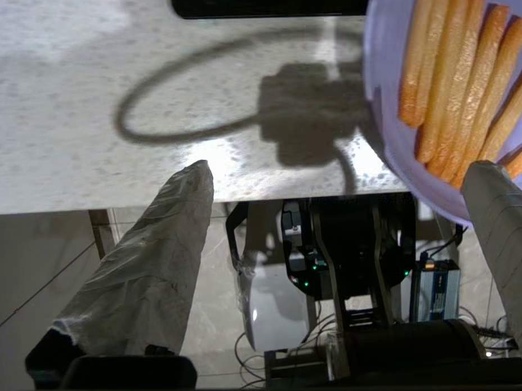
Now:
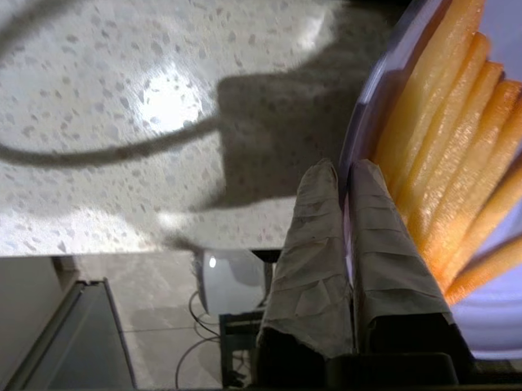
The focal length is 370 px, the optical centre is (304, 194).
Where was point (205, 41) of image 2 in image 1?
[278, 49]
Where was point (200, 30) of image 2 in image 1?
[275, 43]
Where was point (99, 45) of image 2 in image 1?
[216, 56]
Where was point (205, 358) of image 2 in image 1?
out of view
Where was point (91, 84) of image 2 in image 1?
[210, 80]
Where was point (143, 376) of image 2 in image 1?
out of view
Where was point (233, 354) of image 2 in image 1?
out of view
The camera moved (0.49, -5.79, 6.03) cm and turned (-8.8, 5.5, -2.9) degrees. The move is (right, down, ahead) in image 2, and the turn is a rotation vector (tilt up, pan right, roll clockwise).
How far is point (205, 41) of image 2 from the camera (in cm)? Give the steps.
Same point in image 1: (278, 49)
Lens distortion: small
Corrected for the turn = (278, 49) rotated by (8.8, -5.5, 2.9) degrees = (248, -26)
Shift in y = -26 − 41 = -67 px
Pixels from centre = -26 − 194 = -220 px
Depth = (focal length × move down − pixels from centre × move ahead) / shift = (370 × (-5.79) − (-220) × 6.03) / (-67) = (-2142.3 − (-1326.6)) / (-67) = -815.7 / (-67) = 12.2 cm
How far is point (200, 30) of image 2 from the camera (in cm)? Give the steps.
Same point in image 1: (275, 43)
Lens distortion: small
Corrected for the turn = (275, 43) rotated by (8.8, -5.5, 2.9) degrees = (245, -33)
Shift in y = -33 − 30 = -63 px
Pixels from centre = -33 − 194 = -227 px
Depth = (focal length × move down − pixels from centre × move ahead) / shift = (370 × (-5.79) − (-227) × 6.03) / (-63) = (-2142.3 − (-1368.81)) / (-63) = -773.49 / (-63) = 12.3 cm
